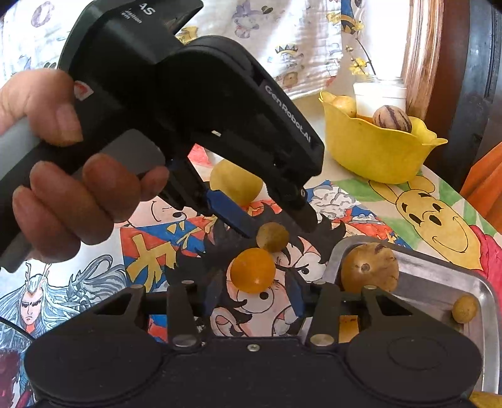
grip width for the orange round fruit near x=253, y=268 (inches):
1.3
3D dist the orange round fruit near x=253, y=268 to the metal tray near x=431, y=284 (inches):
7.1
